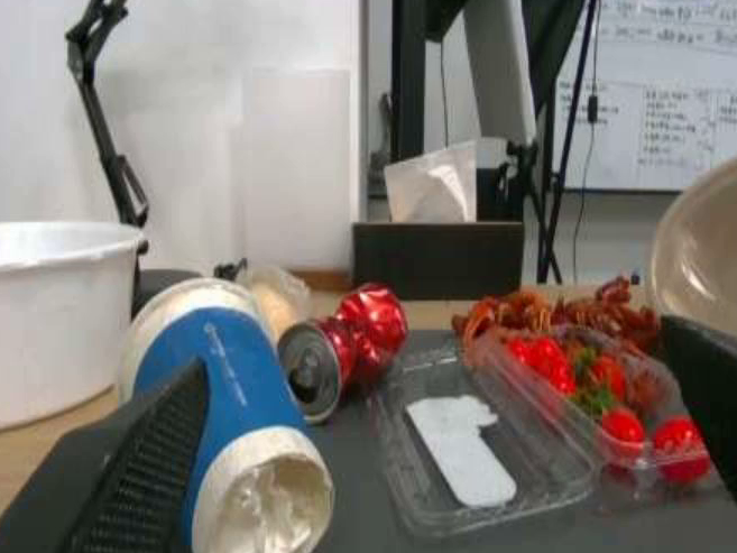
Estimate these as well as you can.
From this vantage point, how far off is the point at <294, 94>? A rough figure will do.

76 centimeters

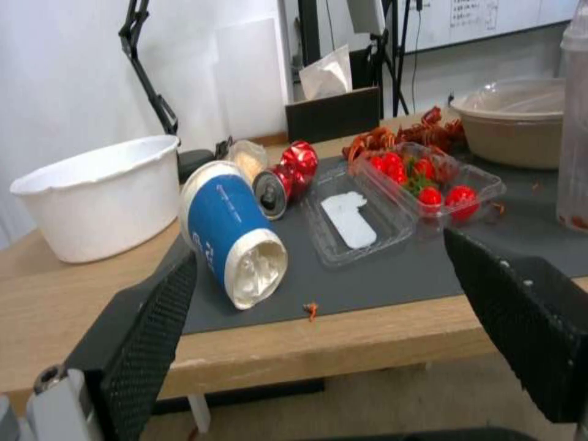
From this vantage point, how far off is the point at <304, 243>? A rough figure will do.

35 centimeters

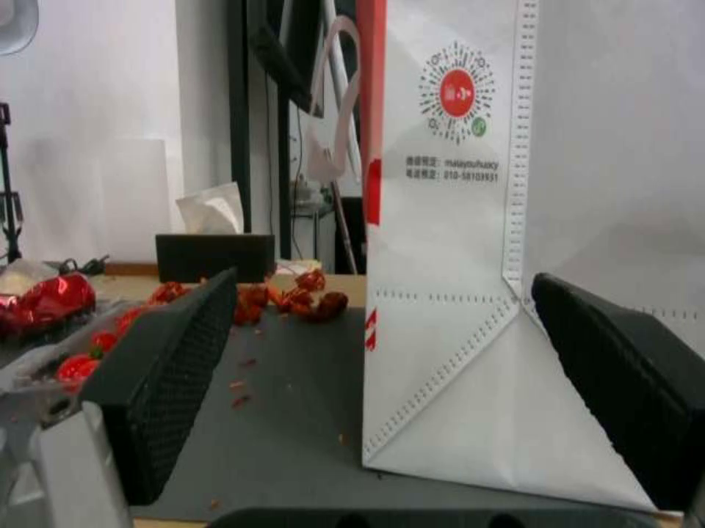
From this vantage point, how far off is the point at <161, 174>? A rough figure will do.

80 centimeters

